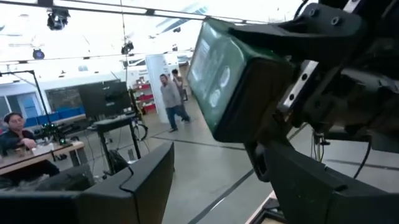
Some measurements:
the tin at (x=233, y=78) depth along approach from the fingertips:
0.7 inches
